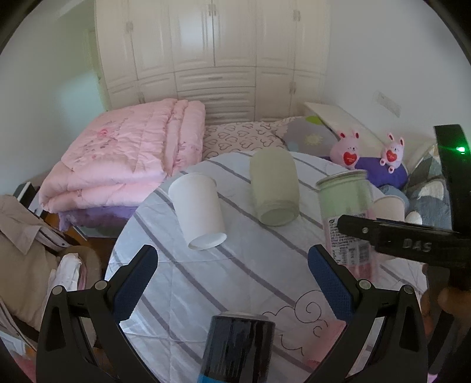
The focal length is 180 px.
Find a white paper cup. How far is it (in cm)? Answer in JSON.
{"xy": [200, 212], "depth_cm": 21.5}
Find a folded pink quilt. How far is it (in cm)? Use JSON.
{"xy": [129, 153], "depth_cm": 71.6}
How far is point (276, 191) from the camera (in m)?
0.233
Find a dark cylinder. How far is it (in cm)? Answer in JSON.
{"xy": [238, 348], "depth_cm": 10.9}
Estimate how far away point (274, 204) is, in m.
0.227
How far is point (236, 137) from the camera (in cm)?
126.8
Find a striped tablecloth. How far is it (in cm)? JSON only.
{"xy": [250, 280], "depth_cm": 20.7}
